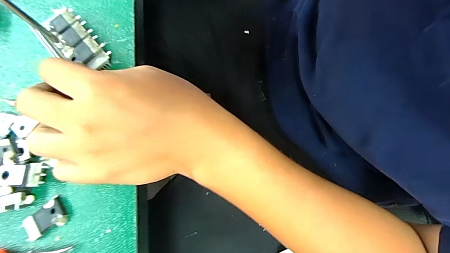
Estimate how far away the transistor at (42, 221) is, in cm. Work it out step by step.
Edge pixels: (24, 229), (64, 207)
Actual span ≈ 3.3 cm
Apparent span = √((64 - 24)² + (229 - 207)²) = 46 px
Focal length ≈ 270 px
Depth = focal length × actual span / apparent span = 270 × 3.3 / 46 = 19.4 cm
